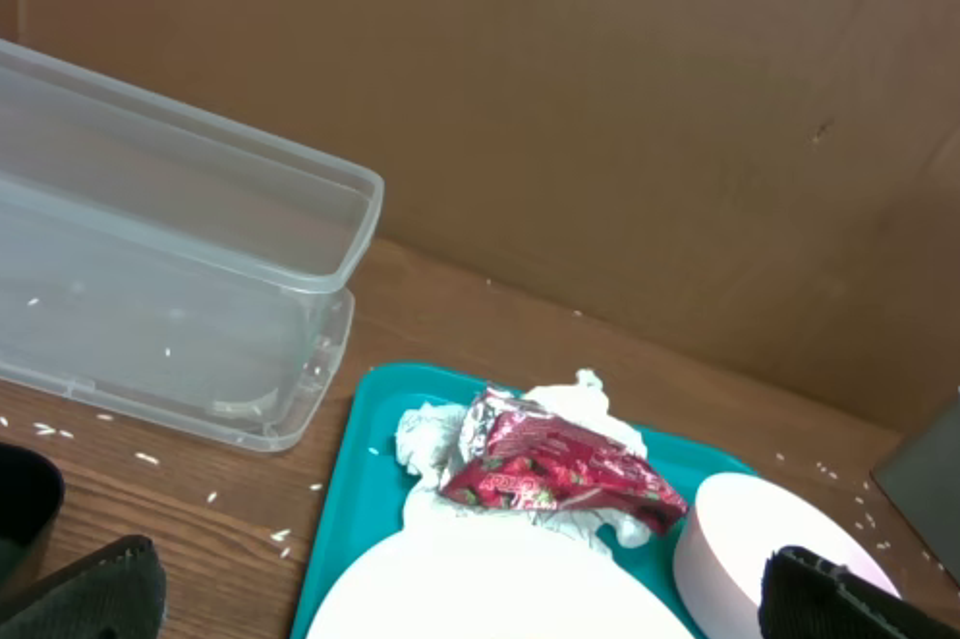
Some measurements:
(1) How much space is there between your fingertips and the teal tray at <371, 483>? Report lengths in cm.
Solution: Roughly 24.4 centimetres
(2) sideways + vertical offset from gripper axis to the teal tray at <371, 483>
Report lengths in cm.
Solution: Left 5.0 centimetres, down 13.7 centimetres
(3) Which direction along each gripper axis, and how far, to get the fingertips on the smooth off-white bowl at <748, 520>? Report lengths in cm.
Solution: Right 15.1 centimetres, down 15.7 centimetres, forward 19.0 centimetres
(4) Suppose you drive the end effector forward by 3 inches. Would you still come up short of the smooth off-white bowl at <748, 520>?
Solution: Yes
